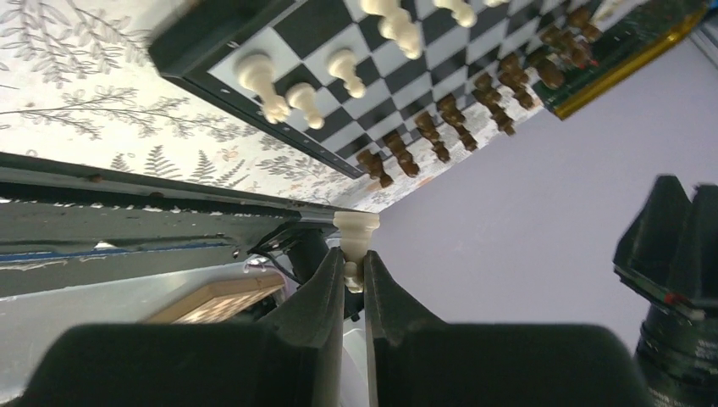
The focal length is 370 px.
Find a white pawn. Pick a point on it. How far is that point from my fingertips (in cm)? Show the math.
Where the fingertips would meet: pixel (355, 253), depth ≈ 14.9 cm
White pawn: pixel (300, 93), depth ≈ 19.3 cm
Ahead = object depth − fingertip depth = 19.3 − 14.9 = 4.4 cm
Right of the fingertips ≈ -3.0 cm
Down from the fingertips ≈ -7.9 cm
Total distance = √(ahead² + right² + down²) = √(4.4² + (-3.0)² + (-7.9)²) = 9.5 cm
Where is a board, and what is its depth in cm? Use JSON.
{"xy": [295, 31], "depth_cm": 15.8}
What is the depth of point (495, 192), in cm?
77.9
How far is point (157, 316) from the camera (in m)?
0.55
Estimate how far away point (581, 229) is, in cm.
72.7
